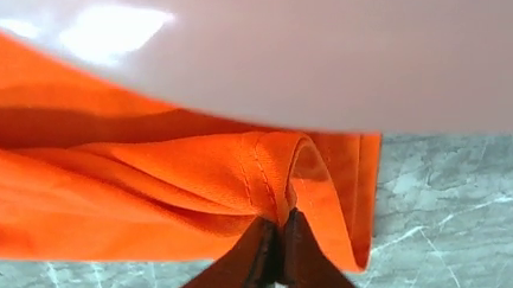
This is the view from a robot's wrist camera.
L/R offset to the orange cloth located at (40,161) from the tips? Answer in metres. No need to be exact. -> Left 0.10 metres.
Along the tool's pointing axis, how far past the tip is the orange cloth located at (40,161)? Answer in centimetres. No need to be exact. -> 4 centimetres.
